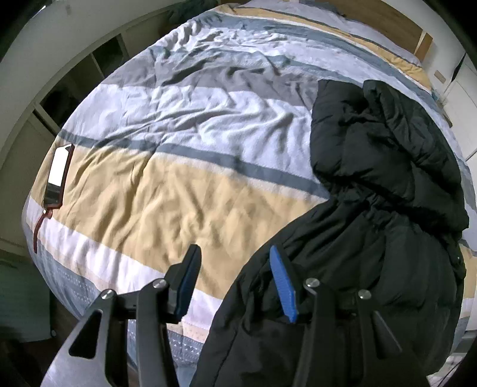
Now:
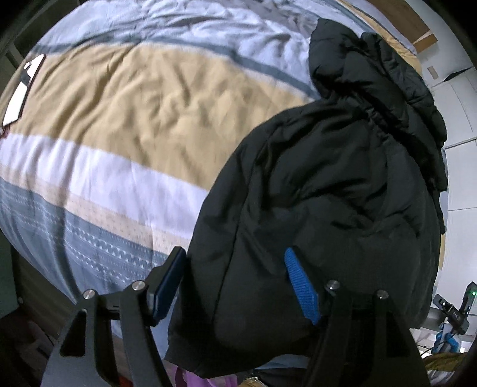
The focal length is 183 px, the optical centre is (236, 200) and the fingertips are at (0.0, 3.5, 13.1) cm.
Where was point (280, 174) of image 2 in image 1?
[270, 294]
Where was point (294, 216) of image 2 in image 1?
[278, 325]
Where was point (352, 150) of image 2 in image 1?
[338, 263]
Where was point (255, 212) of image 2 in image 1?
[247, 326]
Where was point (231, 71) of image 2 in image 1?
[235, 187]
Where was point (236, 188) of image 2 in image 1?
[236, 308]
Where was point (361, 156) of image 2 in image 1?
[348, 264]
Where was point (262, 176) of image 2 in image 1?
[254, 299]
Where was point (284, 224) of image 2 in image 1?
[270, 331]
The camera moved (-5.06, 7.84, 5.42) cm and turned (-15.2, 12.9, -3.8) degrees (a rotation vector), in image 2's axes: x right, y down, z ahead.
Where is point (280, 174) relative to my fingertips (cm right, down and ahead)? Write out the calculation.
Match in image 1: (270, 294)
Lens distortion: too large to triangulate
Depth ≈ 15.6 cm
Right of the camera = (x − centre x) × depth ÷ focal length = (280 − 236) × 15.6 ÷ 183 = 3.8 cm
Down from the camera = (y − centre y) × depth ÷ focal length = (174 − 200) × 15.6 ÷ 183 = -2.2 cm
Offset = (right, down, depth) − fingertips = (3.8, -2.2, 15.6) − (0.0, 3.5, 13.1) = (3.8, -5.7, 2.5) cm
Between the fingers? no
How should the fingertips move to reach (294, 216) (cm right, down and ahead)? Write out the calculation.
Match in image 1: (278, 325)
Lens distortion: too large to triangulate
Depth ≈ 14.6 cm
Right of the camera = (x − centre x) × depth ÷ focal length = (294 − 236) × 14.6 ÷ 183 = 4.6 cm
Down from the camera = (y − centre y) × depth ÷ focal length = (216 − 200) × 14.6 ÷ 183 = 1.3 cm
Offset = (right, down, depth) − fingertips = (4.6, 1.3, 14.6) − (0.0, 3.5, 13.1) = (4.6, -2.2, 1.5) cm
Between the fingers? no
